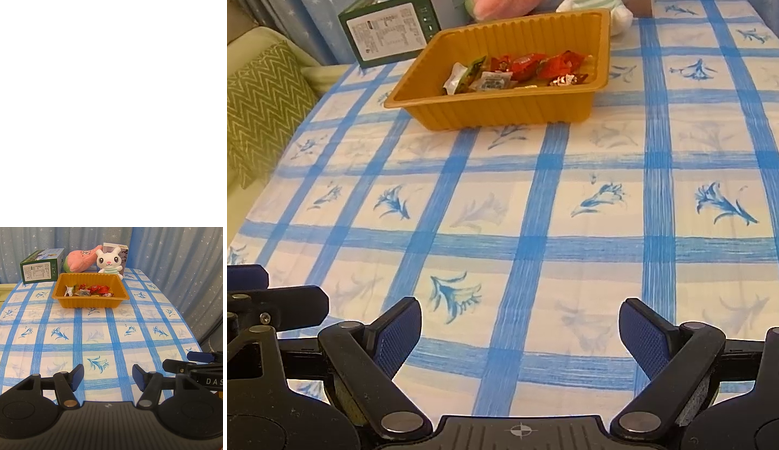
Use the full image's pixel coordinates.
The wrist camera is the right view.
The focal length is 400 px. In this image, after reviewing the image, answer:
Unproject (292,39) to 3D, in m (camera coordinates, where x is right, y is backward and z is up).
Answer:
(-0.858, -1.354, 0.731)

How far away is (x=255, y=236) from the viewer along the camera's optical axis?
1.652 ft

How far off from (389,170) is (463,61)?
231mm

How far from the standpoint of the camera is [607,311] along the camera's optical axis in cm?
31.1

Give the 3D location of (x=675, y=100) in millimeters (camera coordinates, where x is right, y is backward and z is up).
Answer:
(206, -441, 148)

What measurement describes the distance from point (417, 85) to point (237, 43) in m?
1.205

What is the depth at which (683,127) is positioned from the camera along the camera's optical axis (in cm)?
41.2

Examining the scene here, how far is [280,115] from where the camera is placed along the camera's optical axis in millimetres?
1205

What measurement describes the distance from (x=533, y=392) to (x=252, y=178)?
1330mm

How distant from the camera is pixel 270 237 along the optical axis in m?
0.491

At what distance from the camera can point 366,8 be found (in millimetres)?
633

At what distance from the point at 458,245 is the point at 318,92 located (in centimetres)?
126.4

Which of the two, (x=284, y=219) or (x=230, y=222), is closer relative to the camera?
(x=284, y=219)

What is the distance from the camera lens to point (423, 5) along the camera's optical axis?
0.610m

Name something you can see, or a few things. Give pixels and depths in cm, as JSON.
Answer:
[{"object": "snacks", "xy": [522, 71], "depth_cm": 50.0}]

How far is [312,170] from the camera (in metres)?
0.562

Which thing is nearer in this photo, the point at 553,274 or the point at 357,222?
the point at 553,274

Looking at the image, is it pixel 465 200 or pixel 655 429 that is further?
pixel 465 200
